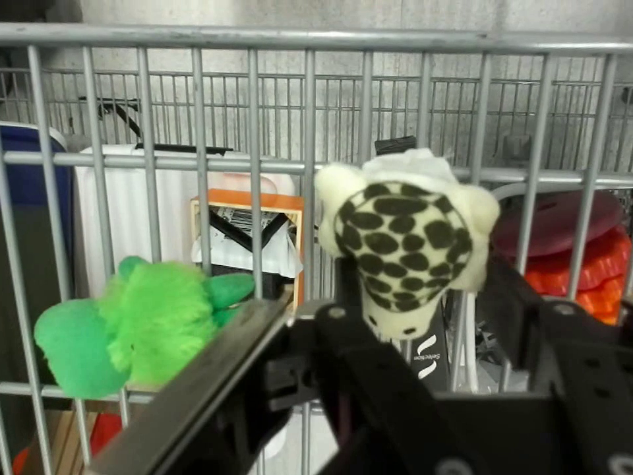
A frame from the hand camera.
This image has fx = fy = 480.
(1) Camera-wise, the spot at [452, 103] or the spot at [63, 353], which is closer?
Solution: the spot at [63, 353]
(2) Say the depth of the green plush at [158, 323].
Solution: 170 mm
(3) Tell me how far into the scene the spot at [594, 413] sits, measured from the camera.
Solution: 79 mm
